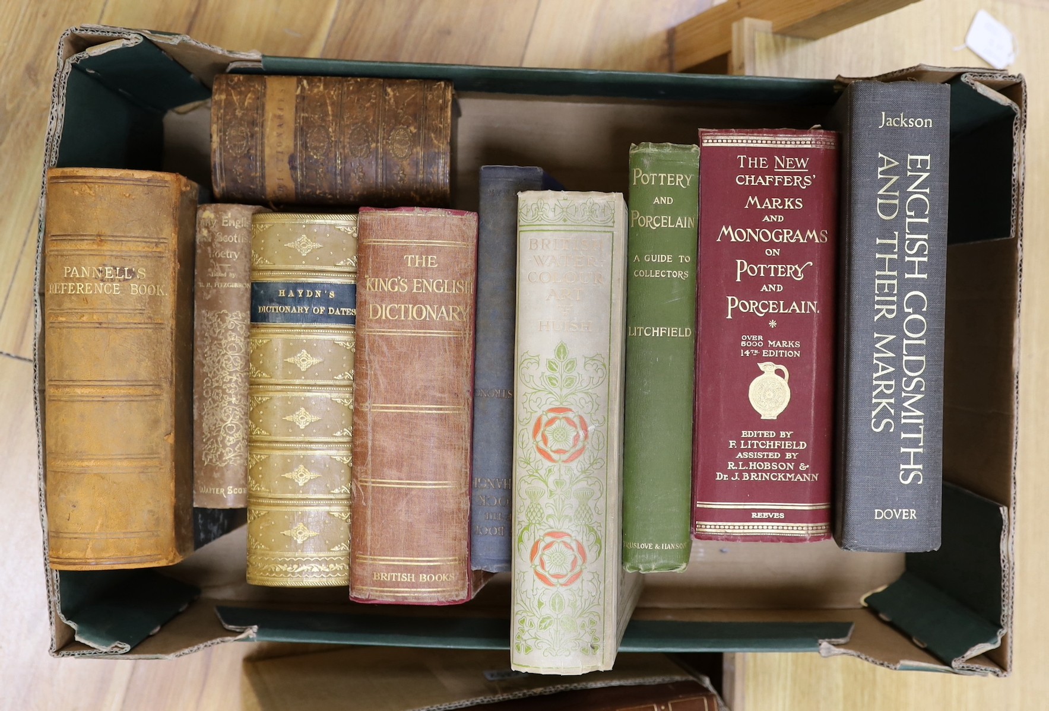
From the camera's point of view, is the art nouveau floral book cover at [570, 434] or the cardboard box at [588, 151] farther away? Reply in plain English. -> Looking at the cardboard box at [588, 151] and the art nouveau floral book cover at [570, 434], the one further back is the cardboard box.
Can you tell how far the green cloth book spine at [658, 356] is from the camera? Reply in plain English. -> In this image, the depth of the green cloth book spine at [658, 356] is roughly 454 mm.
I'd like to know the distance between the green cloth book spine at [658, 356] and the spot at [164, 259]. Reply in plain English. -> The actual distance between the green cloth book spine at [658, 356] and the spot at [164, 259] is close to 265 mm.
